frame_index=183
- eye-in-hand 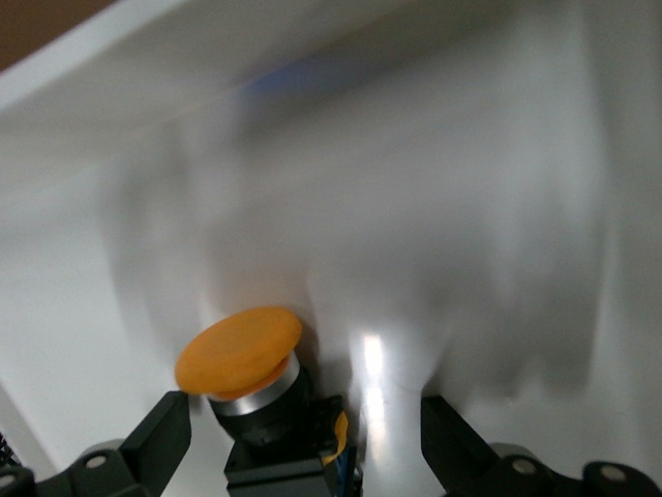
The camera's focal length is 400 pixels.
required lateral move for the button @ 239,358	Left
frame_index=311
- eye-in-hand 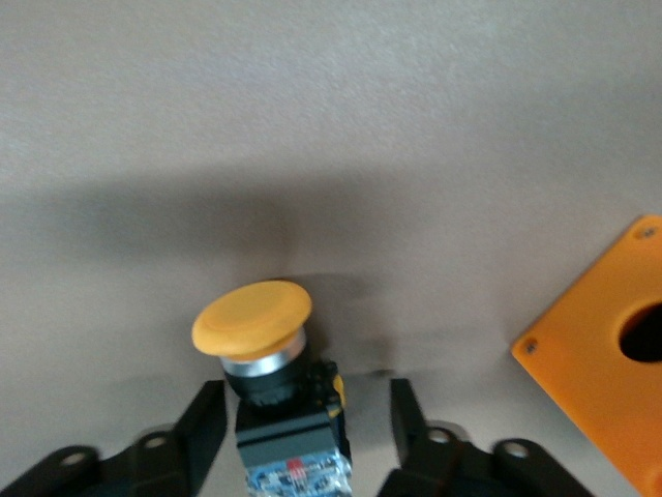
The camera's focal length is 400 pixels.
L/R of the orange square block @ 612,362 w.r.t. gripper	Right
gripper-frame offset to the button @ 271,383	0.9 cm to the left, then 2.3 cm up, then 3.9 cm back
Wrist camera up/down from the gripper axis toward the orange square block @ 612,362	Up
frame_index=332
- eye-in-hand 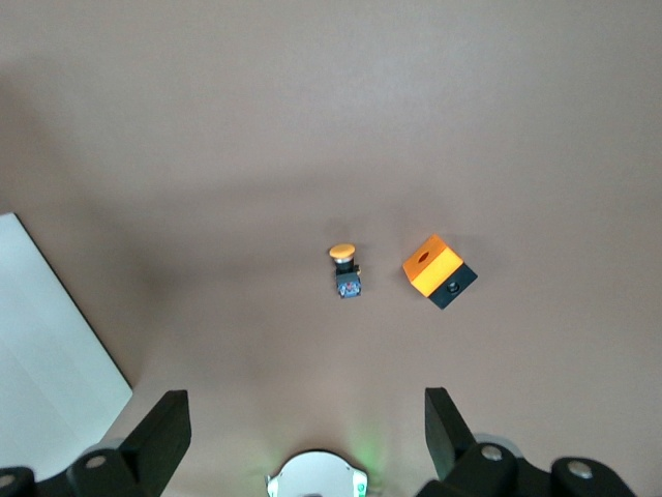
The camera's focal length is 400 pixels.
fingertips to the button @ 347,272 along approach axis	44.6 cm
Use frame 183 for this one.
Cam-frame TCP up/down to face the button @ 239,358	Up
